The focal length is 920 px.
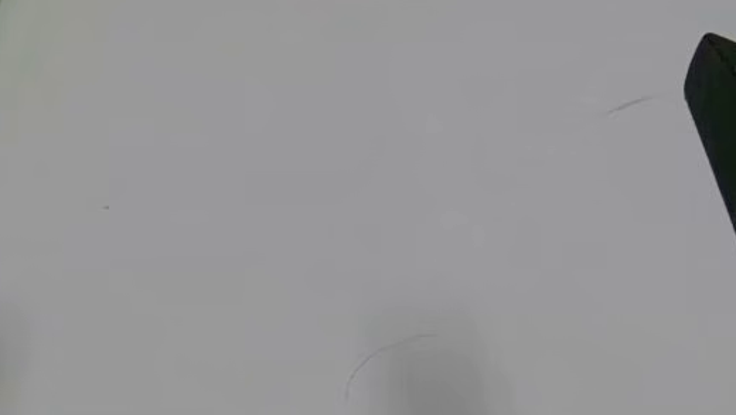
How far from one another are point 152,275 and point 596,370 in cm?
10.6

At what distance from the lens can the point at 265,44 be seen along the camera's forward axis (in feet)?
0.944

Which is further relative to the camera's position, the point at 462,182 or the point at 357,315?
the point at 462,182

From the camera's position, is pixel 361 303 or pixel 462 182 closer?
pixel 361 303

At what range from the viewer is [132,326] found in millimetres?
216

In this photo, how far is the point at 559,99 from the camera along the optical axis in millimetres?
278

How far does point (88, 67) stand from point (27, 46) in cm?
2.5

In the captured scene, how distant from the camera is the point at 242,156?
0.255 m

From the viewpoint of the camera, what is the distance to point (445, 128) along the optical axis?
26.7cm

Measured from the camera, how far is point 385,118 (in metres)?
0.269

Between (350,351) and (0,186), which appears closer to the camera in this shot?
(350,351)

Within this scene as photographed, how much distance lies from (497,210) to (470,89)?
4.7 centimetres

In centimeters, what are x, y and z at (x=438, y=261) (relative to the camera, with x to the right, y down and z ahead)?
(1.6, 1.3, 23.5)

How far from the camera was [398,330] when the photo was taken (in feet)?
0.724

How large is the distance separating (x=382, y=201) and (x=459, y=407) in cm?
6.0

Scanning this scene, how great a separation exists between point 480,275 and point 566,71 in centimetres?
8.6

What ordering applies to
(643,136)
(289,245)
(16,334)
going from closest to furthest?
(16,334) → (289,245) → (643,136)

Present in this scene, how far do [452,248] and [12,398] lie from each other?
0.111m

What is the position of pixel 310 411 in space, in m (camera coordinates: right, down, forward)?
(-0.013, 0.044, 0.205)

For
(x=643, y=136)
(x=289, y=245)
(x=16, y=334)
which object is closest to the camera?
(x=16, y=334)

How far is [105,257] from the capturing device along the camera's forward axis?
22.8 cm

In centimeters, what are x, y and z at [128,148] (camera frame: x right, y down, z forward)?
(-6.8, -1.7, 25.4)

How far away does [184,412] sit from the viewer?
20.3 cm
